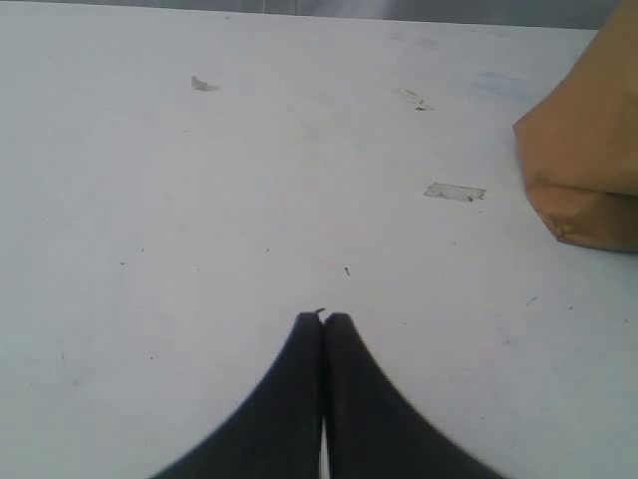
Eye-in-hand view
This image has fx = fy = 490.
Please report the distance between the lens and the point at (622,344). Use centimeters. 30.8 centimeters
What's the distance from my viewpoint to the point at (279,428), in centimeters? 7.1 centimeters
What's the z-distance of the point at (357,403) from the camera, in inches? 3.1 inches
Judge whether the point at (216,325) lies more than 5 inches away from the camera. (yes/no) Yes
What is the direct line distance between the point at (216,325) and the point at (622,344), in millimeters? 249 millimeters
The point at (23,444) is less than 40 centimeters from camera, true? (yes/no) Yes
